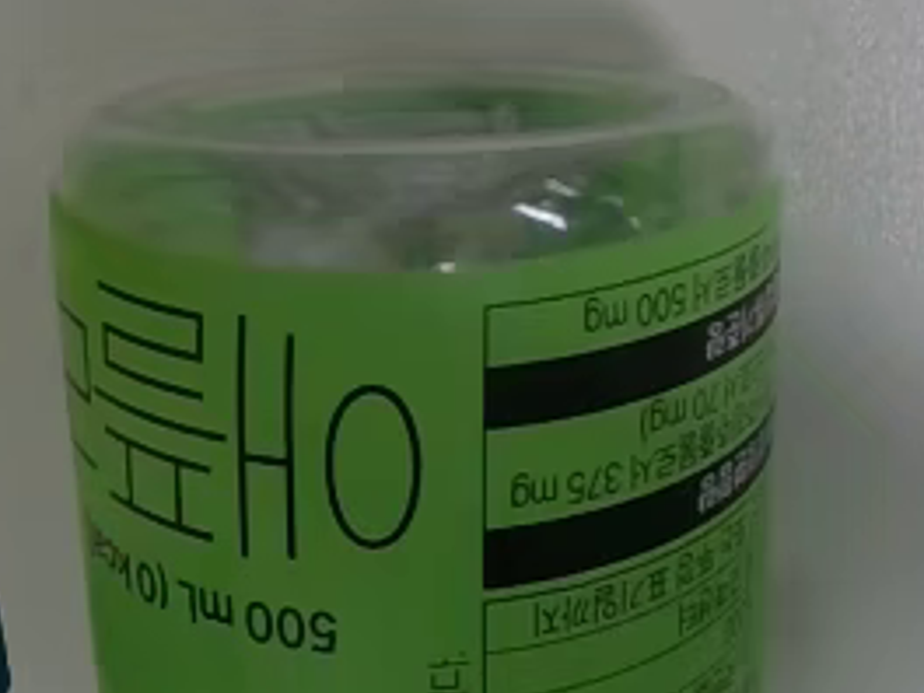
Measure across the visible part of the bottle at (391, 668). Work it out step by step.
True size ≈ 5.8 cm
Edges: (96, 668), (761, 668)
Size in pixels = 761 − 96 = 665 px
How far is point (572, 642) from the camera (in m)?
0.103
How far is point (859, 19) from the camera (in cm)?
14.4
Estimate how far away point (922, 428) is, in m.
0.152
